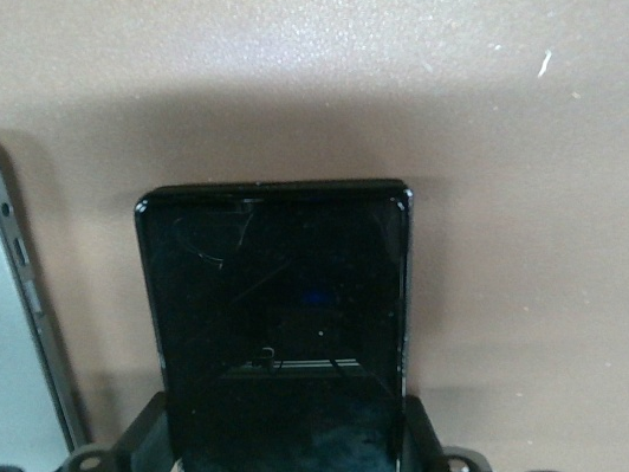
(1) Find the phone and give the pixel.
Solution: <278, 340>
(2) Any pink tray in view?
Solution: No.
